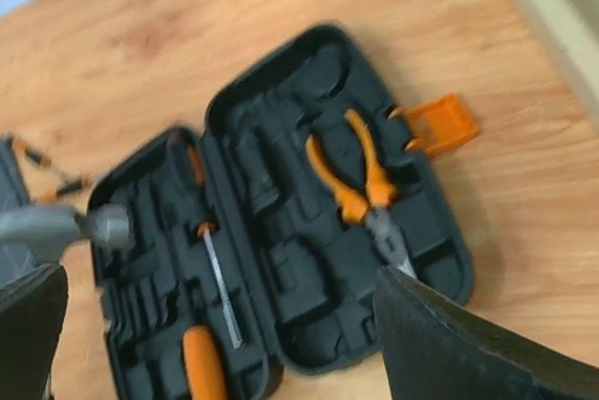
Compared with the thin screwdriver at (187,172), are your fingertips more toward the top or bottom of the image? bottom
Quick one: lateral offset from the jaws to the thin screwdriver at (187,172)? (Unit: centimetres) left: 4.1 centimetres
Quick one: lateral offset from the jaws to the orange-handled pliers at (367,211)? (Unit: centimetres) right: 9.3 centimetres
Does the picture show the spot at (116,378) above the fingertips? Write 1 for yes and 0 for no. 0
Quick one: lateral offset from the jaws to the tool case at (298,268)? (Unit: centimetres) right: 4.6 centimetres
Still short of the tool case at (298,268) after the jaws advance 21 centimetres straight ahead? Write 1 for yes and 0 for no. 0
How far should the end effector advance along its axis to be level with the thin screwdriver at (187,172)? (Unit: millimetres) 249 millimetres
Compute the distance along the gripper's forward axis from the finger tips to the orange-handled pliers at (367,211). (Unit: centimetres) 16.5 centimetres
